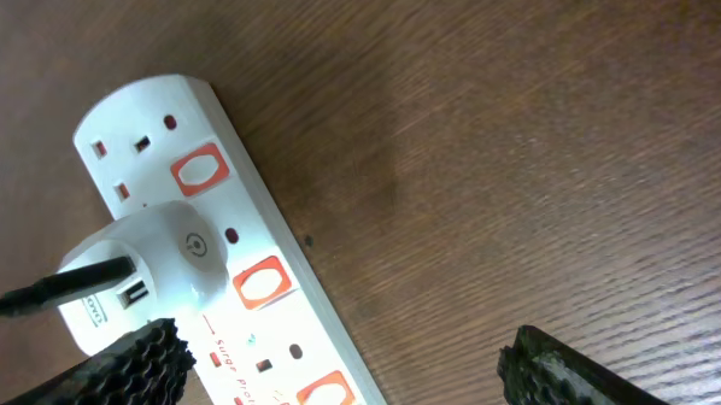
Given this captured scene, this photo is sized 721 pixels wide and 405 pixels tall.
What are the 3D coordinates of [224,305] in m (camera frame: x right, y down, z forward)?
(-0.058, 0.044, 0.166)

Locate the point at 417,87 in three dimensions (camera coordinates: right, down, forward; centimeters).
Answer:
(2.4, -4.8, 16.3)

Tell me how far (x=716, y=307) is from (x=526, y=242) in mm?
66

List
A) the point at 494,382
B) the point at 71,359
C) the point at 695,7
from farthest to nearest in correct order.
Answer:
the point at 71,359
the point at 494,382
the point at 695,7

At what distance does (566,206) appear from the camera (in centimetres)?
15.2

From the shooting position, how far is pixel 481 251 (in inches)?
6.39

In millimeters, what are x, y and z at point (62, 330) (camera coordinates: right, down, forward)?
(-185, 80, 235)

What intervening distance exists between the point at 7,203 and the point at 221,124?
17.4 centimetres

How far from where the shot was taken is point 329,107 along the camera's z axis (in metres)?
0.174

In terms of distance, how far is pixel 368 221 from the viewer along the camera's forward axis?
0.175 m

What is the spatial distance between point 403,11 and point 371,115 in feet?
0.144

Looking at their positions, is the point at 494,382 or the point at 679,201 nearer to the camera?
the point at 679,201

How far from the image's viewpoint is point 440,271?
168mm

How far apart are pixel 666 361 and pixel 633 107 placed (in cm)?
9.4

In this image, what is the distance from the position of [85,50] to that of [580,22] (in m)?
0.240

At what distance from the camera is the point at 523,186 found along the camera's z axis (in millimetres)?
155

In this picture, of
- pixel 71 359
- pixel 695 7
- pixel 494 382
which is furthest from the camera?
pixel 71 359

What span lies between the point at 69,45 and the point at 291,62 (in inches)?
5.37

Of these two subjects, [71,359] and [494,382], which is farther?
[71,359]

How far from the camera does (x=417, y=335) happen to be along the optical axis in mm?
173

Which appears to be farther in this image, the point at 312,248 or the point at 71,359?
the point at 71,359

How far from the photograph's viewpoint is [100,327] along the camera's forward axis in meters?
0.145

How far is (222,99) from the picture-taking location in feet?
0.612
